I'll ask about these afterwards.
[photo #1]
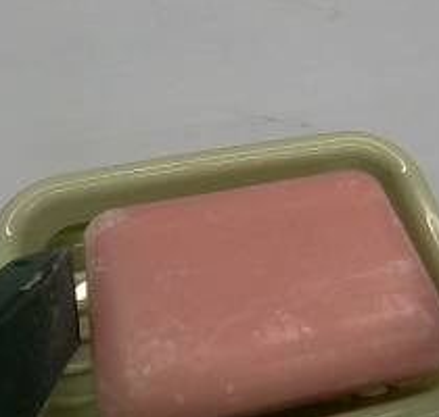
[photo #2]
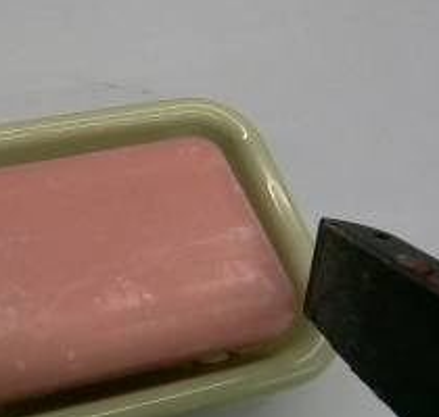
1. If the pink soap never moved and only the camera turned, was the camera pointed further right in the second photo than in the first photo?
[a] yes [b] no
[a]
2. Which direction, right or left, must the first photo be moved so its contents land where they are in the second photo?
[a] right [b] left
[b]
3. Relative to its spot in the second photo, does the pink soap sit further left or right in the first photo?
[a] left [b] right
[b]
